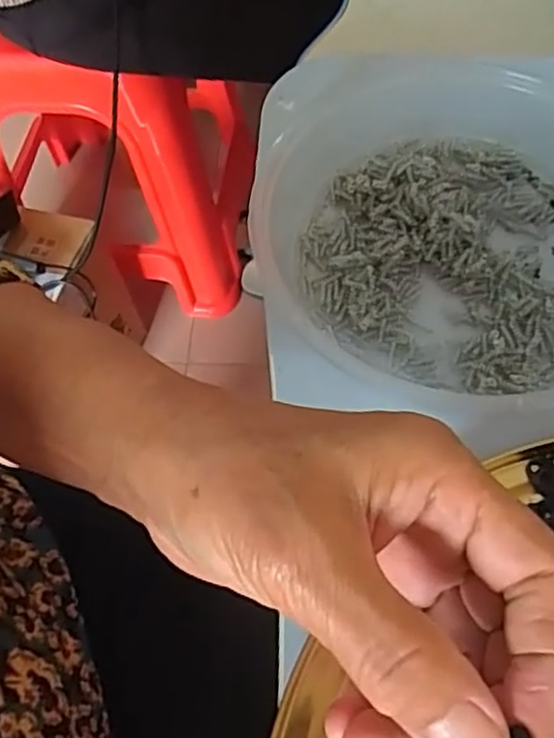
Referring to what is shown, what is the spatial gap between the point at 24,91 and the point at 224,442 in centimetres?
79.5

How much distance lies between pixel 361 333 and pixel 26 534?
0.693 feet

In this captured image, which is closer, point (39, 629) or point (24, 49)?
point (39, 629)

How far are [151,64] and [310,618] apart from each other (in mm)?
736

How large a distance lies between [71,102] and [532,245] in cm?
67.7

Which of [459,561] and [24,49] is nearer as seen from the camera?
[459,561]

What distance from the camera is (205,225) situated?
102.6 cm

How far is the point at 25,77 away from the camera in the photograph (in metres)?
0.812

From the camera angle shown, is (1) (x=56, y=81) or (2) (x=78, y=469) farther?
(1) (x=56, y=81)

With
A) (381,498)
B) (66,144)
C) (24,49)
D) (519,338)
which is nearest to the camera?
(381,498)

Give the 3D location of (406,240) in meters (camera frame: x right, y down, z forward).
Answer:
(0.063, -0.064, 0.331)

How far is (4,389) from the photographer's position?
0.254m

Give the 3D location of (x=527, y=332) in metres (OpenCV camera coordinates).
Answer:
(0.115, -0.018, 0.314)

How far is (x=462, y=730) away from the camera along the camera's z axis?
0.541 ft

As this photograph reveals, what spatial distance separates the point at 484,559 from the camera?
0.598ft

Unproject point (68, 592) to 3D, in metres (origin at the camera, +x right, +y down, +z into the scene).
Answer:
(-0.105, 0.111, 0.364)

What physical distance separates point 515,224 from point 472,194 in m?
0.027

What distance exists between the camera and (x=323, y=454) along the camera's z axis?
0.185 metres

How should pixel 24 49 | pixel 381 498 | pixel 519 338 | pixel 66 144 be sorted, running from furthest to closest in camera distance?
pixel 66 144
pixel 24 49
pixel 519 338
pixel 381 498

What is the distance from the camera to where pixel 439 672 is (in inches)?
6.47

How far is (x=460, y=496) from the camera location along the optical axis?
7.07 inches

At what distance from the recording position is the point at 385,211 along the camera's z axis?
33.9 centimetres

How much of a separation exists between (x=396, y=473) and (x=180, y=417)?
63 millimetres
